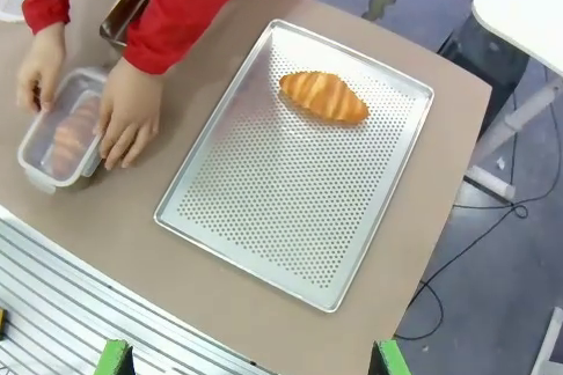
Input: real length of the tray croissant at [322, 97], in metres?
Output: 0.134 metres
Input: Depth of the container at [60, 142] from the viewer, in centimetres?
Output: 63.8 centimetres
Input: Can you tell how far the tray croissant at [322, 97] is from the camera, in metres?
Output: 0.607 metres
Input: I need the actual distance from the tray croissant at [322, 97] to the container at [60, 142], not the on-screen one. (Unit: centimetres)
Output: 42.9 centimetres
